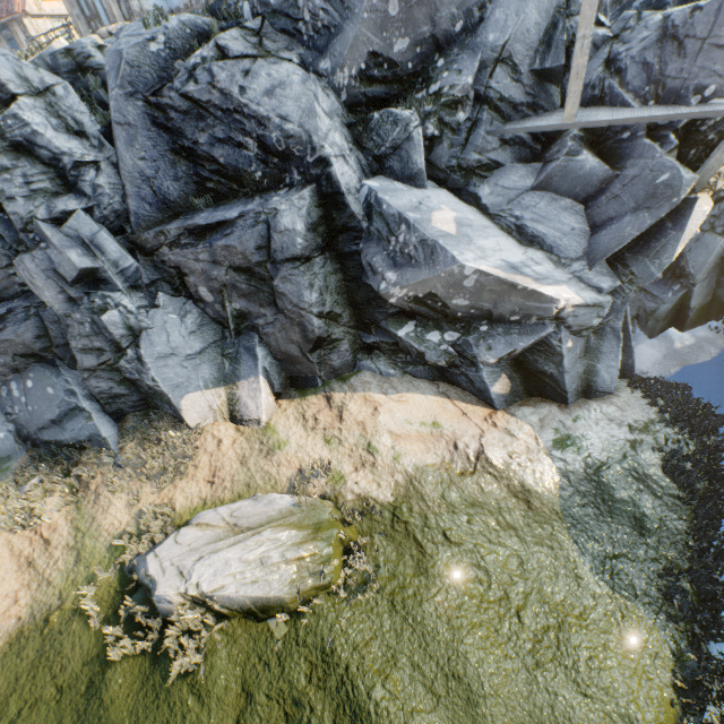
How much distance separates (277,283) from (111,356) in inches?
176

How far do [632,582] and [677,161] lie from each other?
27.7 ft

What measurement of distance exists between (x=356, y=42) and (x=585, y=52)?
479cm

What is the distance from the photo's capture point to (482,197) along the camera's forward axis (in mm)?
9609

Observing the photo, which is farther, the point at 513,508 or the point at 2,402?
the point at 2,402

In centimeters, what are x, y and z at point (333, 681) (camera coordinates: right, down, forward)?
(-44, 492, 557)

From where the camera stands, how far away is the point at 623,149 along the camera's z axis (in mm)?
8398

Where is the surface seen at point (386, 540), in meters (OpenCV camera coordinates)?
(0.48, 3.52, 7.14)

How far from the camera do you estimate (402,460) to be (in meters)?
8.21

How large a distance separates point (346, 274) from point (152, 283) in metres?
4.77

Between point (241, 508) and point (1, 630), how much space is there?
14.9 feet

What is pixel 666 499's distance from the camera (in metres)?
7.82

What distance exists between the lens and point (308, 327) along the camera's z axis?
8734 mm

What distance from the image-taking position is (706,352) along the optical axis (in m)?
11.6

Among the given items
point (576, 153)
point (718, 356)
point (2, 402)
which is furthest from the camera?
point (718, 356)

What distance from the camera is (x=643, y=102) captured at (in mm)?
8383

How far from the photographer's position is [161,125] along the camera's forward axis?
8117 millimetres

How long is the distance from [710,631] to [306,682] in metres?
7.03

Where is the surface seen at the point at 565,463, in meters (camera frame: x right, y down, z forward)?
(4.69, 2.34, 8.37)

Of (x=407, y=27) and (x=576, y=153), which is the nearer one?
(x=407, y=27)

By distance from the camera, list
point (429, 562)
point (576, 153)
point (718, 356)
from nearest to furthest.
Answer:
point (429, 562), point (576, 153), point (718, 356)

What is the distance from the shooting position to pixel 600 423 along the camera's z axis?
9.24 meters

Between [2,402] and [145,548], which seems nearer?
[145,548]
